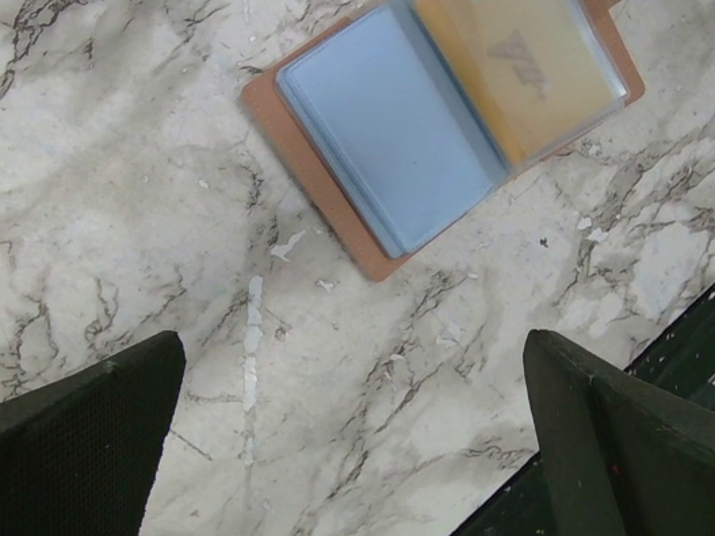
With respect to the pale blue card seen at <392, 127>, the gold-yellow card seen at <520, 46> is positioned to the right in the frame.
The gold-yellow card seen at <520, 46> is the target; the vertical direction the pale blue card seen at <392, 127> needs to travel in the image is up.
